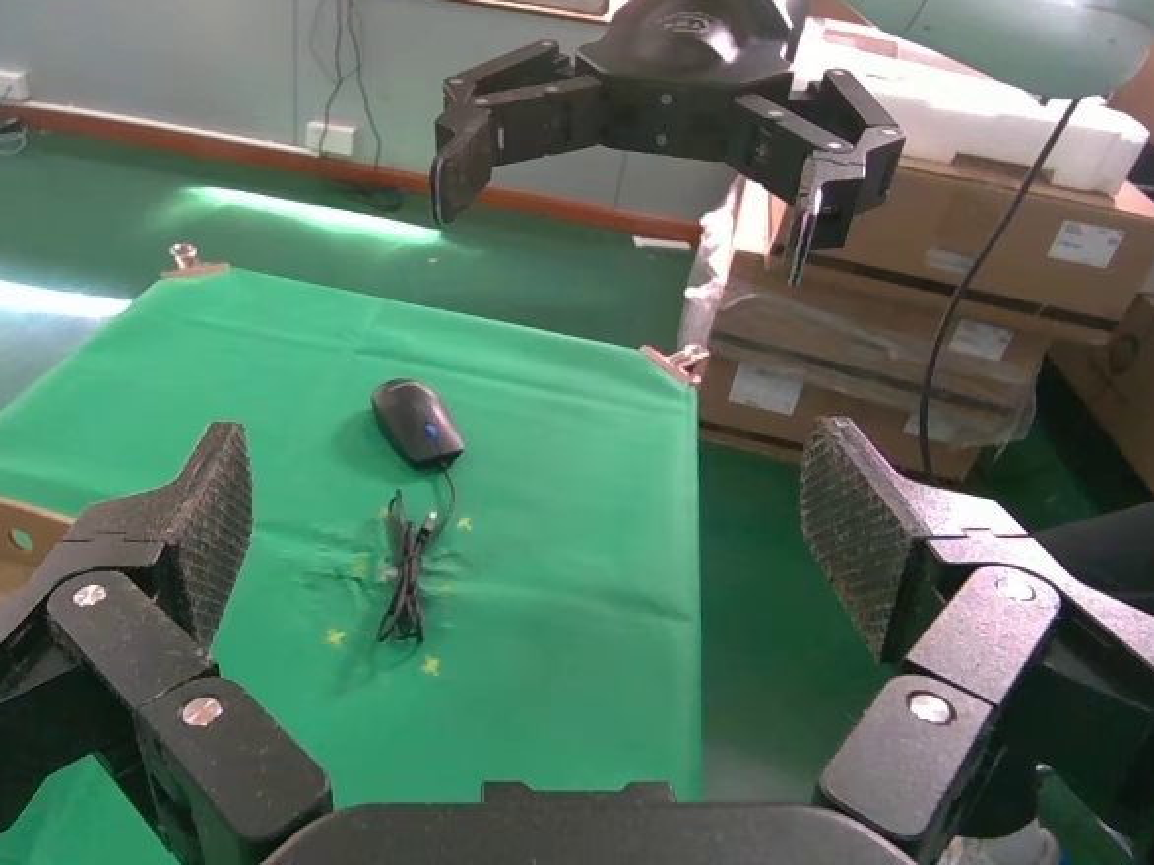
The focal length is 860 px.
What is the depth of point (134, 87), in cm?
326.6
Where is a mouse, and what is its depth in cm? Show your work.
Position in the image: (418, 422)
Endpoints: (386, 441), (445, 409)
Size in the image = √((445 − 386)² + (441 − 409)²) = 67 px
True size ≈ 5.8 cm
Distance from the camera = focal length × true size ÷ size in the image = 860 × 5.8 ÷ 67 = 74.4 cm
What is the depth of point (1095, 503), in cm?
199.5
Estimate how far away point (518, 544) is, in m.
0.652
